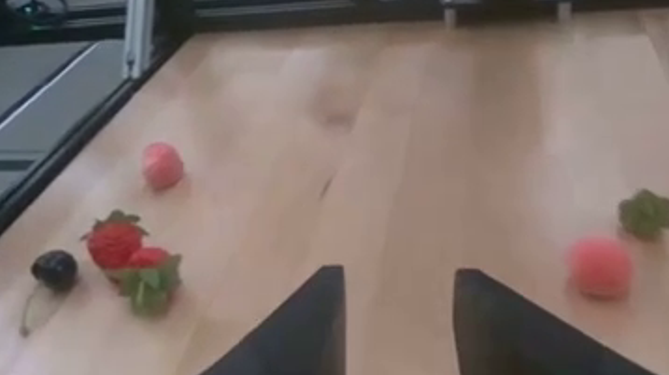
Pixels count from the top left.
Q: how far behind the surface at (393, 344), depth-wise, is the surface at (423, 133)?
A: 0.158 m more distance.
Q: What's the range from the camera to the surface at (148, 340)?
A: About 0.330 m.
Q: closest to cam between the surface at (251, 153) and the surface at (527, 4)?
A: The surface at (251, 153), it seems.
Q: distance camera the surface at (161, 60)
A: That's 0.663 m.
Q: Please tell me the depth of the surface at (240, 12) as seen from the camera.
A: Around 0.694 m.
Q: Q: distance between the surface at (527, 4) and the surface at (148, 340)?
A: 0.477 m
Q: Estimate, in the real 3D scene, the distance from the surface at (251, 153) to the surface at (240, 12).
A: 0.284 m
